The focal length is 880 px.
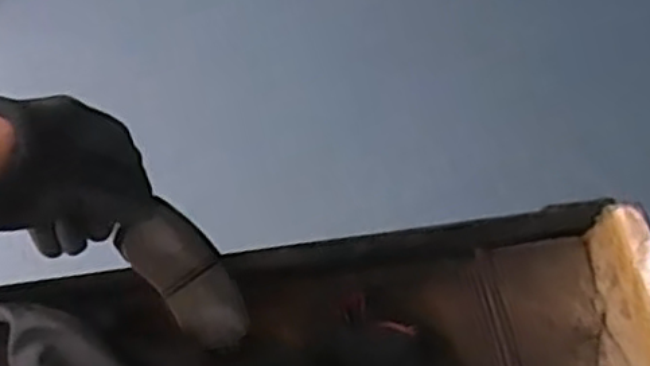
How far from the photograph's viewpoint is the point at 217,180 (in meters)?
1.634

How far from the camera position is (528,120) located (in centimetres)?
171.0

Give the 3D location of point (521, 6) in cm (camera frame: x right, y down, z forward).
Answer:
(35.7, -32.5, 176.5)

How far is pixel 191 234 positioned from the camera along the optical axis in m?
0.527

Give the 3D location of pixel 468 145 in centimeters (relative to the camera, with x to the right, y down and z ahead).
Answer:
(25.8, -6.4, 169.2)

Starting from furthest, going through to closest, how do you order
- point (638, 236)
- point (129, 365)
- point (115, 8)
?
point (115, 8) > point (638, 236) > point (129, 365)

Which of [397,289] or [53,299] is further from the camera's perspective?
[397,289]

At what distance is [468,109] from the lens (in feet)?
5.612

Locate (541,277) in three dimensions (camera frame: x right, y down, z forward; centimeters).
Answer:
(14.5, 6.6, 62.7)

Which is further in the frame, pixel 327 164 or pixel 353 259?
pixel 327 164

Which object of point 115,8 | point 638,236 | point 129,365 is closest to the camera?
point 129,365

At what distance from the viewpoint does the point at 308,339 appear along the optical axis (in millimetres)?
555

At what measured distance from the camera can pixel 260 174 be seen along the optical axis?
5.396 ft

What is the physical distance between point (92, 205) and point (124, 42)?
1.221 m

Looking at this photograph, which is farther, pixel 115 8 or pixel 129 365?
pixel 115 8

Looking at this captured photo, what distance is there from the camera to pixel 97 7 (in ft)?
5.317

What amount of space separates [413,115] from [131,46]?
1.770 feet

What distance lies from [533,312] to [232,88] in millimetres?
1120

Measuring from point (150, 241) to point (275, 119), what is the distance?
1160 millimetres

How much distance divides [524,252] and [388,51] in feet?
3.634

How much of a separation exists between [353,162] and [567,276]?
1.045 m

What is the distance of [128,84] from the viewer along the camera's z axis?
1.627 metres

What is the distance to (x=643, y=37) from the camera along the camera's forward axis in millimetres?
1788
